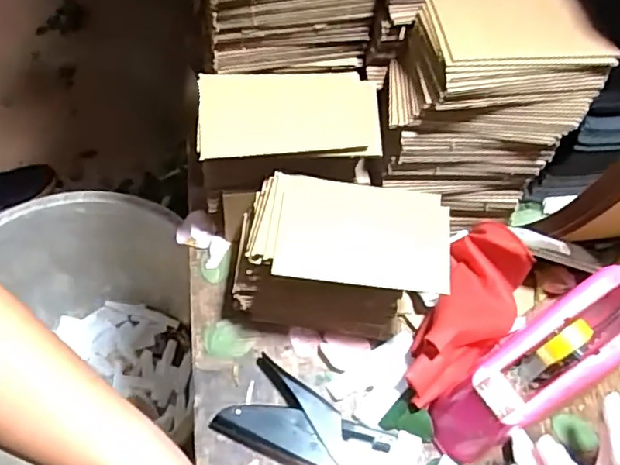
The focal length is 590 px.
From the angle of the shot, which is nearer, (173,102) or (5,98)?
(173,102)

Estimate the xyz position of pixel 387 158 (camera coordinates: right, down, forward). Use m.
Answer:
(0.069, -0.065, 0.520)

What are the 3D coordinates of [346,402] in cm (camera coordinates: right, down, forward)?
(3.3, 15.5, 53.6)

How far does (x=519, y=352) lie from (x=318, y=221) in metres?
0.20

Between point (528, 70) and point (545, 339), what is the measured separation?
0.717ft

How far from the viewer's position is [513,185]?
1.849ft

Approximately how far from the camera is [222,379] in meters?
0.55

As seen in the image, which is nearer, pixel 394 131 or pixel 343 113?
pixel 394 131

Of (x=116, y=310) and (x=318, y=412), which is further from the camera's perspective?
(x=116, y=310)

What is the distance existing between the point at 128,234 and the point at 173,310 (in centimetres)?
27.0

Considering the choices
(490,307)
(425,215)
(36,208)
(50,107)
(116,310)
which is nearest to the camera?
(425,215)

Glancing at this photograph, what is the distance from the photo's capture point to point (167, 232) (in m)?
1.15

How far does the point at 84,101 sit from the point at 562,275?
1.58m

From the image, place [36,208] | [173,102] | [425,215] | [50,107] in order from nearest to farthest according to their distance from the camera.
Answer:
1. [425,215]
2. [36,208]
3. [173,102]
4. [50,107]

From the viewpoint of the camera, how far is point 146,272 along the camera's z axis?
1270mm

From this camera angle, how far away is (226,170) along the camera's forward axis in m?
0.51

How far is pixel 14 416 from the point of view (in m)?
0.33

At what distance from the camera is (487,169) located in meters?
0.54

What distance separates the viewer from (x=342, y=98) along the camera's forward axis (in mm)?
544

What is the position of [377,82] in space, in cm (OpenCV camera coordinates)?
(6.4, -14.1, 55.5)

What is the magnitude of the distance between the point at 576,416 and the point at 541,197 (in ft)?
0.75

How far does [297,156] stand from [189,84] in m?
1.20

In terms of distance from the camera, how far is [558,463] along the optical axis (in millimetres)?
472
